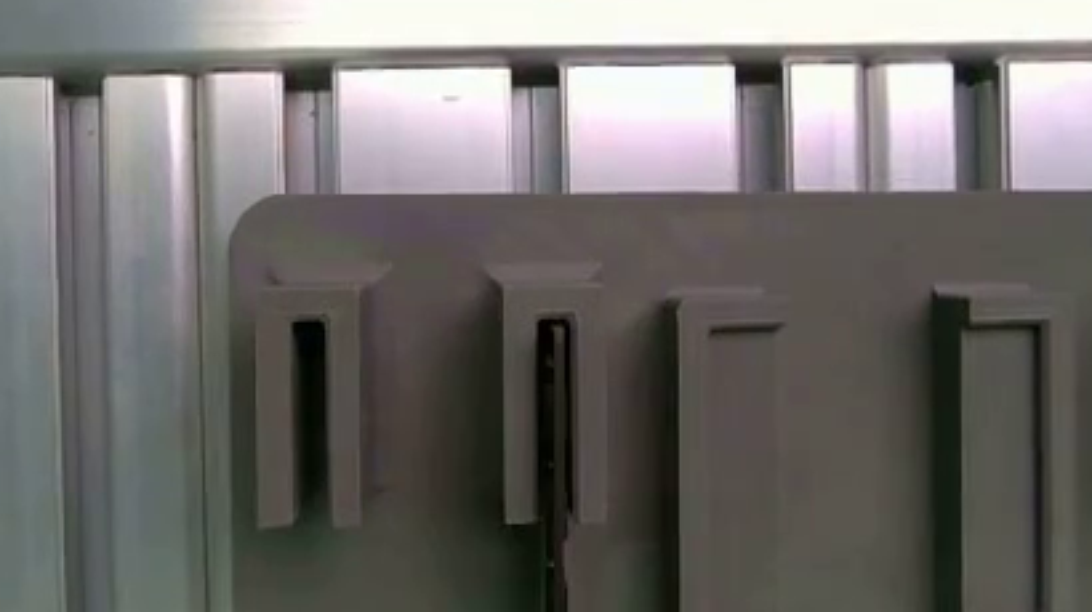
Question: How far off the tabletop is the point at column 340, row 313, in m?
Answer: about 0.029 m

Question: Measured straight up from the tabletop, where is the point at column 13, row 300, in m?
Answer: about 0.000 m

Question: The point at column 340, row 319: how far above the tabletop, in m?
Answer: about 0.029 m

